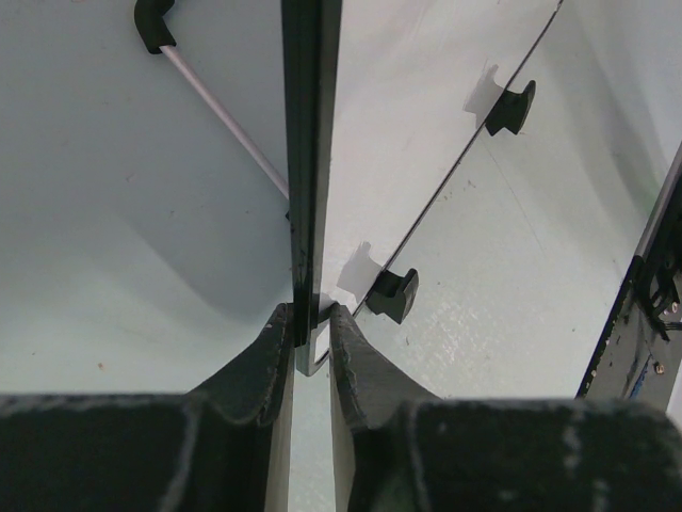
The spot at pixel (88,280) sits 15.7 cm from the camera.
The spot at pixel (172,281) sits 17.5 cm from the camera.
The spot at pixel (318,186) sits 8.7 cm from the camera.
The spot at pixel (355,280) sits 16.9 cm from the camera.
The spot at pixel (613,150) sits 40.8 cm from the camera.
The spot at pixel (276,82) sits 20.8 cm from the camera.
